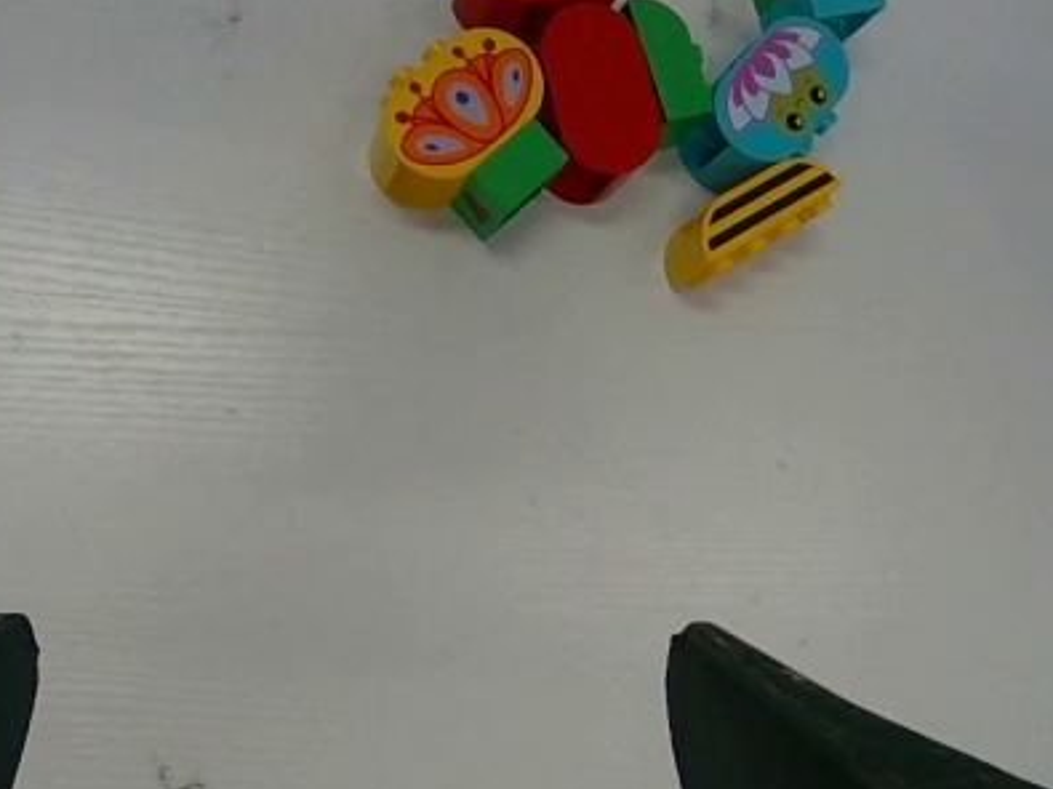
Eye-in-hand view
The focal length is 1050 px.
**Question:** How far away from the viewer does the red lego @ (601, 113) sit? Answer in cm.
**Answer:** 36.1 centimetres.

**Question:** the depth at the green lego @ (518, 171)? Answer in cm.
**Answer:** 35.3 centimetres.

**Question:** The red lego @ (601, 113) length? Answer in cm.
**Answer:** 6.5 centimetres.

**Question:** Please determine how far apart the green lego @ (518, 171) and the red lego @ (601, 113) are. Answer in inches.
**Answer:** 1.5 inches.

